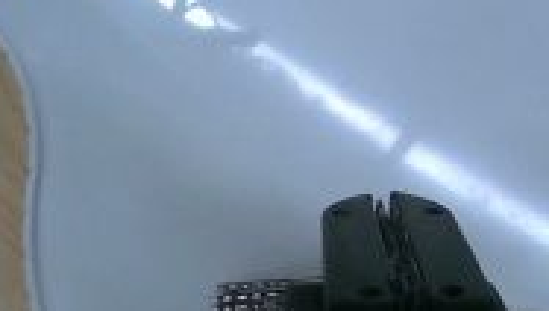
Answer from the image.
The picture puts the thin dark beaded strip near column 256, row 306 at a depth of 14.7 centimeters.
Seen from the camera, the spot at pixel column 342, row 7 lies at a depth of 15.8 centimeters.
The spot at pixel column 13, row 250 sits 17.4 centimeters from the camera.
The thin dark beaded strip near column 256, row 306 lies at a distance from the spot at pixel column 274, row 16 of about 7.1 centimeters.
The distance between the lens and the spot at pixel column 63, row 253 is 15.9 centimeters.
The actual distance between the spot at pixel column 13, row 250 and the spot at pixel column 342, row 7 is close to 10.7 centimeters.
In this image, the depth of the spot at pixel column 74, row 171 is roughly 16.2 centimeters.
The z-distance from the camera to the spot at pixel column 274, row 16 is 16.0 centimeters.
